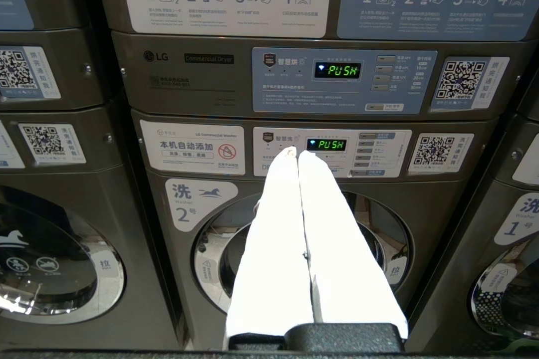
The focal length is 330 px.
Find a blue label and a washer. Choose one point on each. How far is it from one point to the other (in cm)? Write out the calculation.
Blue label: pixel (429, 20), depth ~ 45.9 cm
Washer: pixel (57, 285), depth ~ 89.0 cm
Gap across the image ~ 95.3 cm
Depth gap = 89.0 - 45.9 = 43.1 cm
Straight-line distance = sqrt(gap across the image**2 + depth gap**2) = sqrt(95.3**2 + 43.1**2) = 104.6 cm
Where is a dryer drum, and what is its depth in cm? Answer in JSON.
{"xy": [35, 266], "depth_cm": 83.9}
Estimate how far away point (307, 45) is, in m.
0.479
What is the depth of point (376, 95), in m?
0.525
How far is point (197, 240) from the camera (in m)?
0.758
